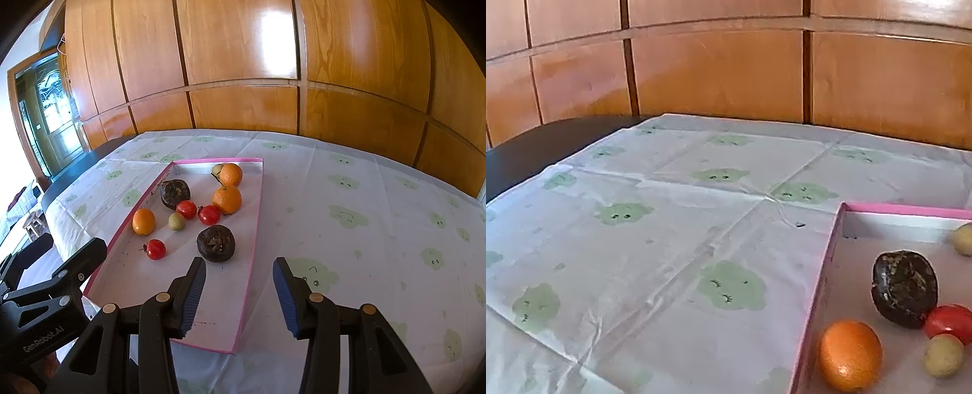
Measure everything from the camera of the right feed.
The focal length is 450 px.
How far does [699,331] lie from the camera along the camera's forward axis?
0.280m

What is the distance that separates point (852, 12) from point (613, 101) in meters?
0.529

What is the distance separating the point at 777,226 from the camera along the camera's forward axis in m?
0.389

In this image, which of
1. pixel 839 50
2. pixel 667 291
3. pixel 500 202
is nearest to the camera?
pixel 667 291

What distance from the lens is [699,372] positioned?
0.811 ft

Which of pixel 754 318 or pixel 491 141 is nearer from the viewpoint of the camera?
pixel 754 318

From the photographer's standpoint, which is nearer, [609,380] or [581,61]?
[609,380]

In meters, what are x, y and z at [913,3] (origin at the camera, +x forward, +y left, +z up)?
(0.511, -0.222, 0.263)

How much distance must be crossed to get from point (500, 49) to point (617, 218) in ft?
3.084

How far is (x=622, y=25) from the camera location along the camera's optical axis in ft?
2.643

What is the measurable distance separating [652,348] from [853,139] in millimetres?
402

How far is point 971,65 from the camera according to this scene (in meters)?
0.498

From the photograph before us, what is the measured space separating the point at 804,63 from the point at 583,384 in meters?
0.535

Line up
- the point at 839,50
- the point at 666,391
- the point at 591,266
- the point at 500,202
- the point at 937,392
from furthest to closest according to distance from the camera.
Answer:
1. the point at 839,50
2. the point at 500,202
3. the point at 591,266
4. the point at 666,391
5. the point at 937,392

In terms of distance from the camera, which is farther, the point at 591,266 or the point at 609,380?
the point at 591,266

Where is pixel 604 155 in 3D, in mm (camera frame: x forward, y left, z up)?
(637, 186, 63)

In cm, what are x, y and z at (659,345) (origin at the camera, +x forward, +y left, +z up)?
(27.3, 4.7, -9.2)

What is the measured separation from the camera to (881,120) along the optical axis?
0.602 meters

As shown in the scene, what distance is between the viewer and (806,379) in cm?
21.8

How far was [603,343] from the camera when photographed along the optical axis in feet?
0.925

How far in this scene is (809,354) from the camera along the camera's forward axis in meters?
0.224

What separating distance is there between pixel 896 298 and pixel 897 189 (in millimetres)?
209

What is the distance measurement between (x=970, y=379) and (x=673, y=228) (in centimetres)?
28.6
